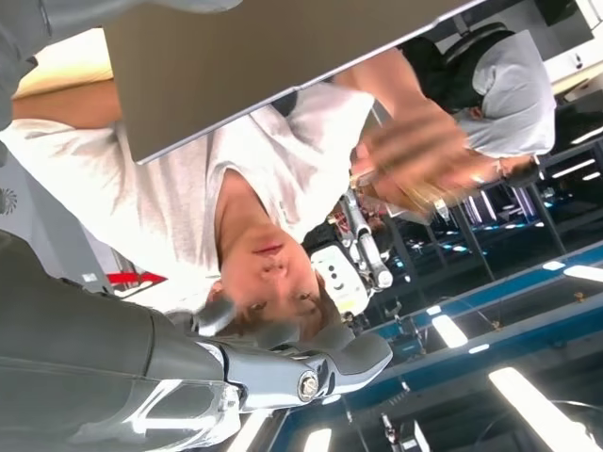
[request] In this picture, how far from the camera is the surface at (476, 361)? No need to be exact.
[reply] About 3.90 meters from the camera.
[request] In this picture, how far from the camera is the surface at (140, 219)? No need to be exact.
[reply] About 0.58 meters from the camera.
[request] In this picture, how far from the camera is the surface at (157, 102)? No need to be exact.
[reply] About 0.31 meters from the camera.
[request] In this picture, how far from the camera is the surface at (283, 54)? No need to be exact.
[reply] About 0.29 meters from the camera.
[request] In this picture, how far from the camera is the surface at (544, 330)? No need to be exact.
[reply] About 3.83 meters from the camera.
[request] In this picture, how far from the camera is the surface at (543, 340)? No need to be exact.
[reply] About 3.87 meters from the camera.
